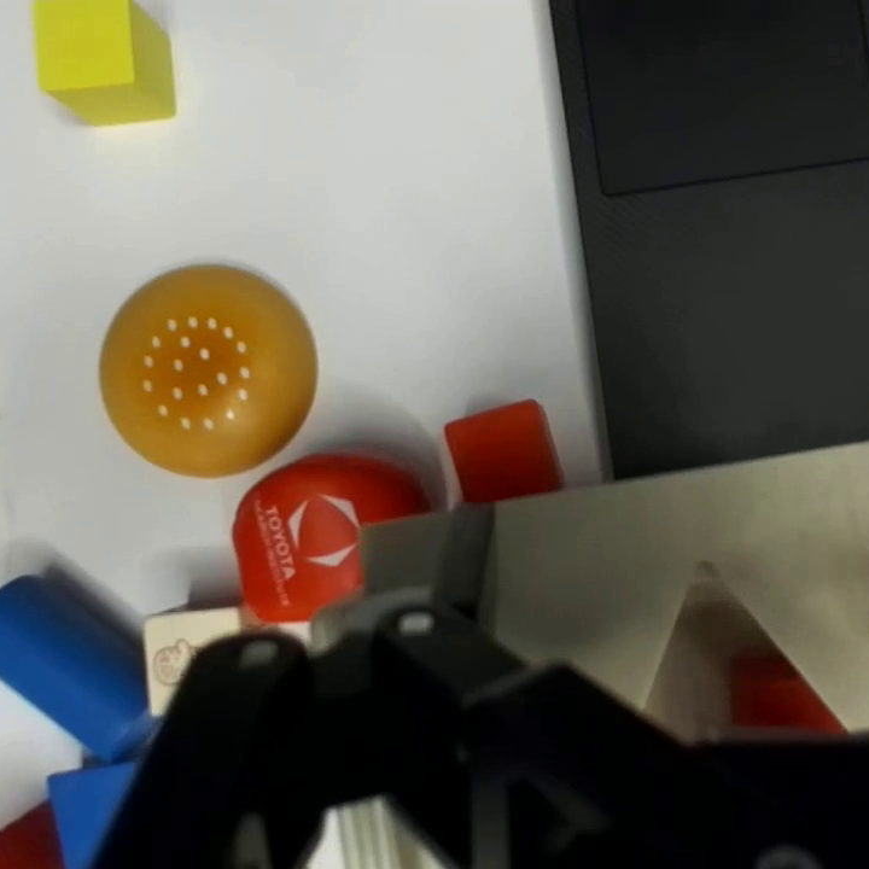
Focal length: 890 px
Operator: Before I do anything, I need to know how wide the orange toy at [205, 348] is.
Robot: 6.8 cm
